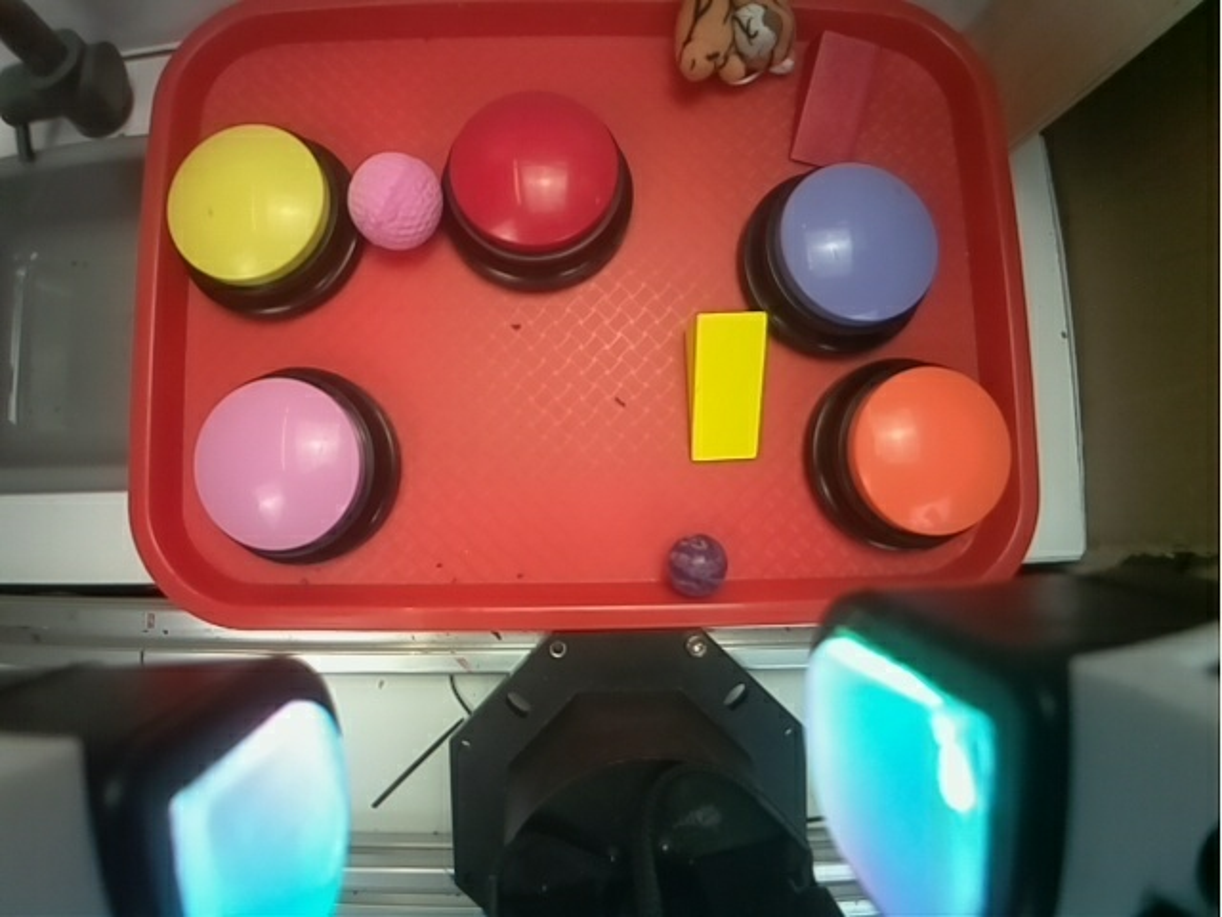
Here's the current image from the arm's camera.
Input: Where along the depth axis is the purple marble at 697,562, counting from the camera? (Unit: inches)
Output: 10.6 inches
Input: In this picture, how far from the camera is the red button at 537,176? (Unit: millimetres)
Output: 256 millimetres
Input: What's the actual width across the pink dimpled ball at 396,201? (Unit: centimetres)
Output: 3.9 centimetres
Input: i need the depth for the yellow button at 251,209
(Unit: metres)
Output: 0.258 metres
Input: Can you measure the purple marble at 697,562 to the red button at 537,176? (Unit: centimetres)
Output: 17.4 centimetres
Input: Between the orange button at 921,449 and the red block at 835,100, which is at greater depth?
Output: the red block
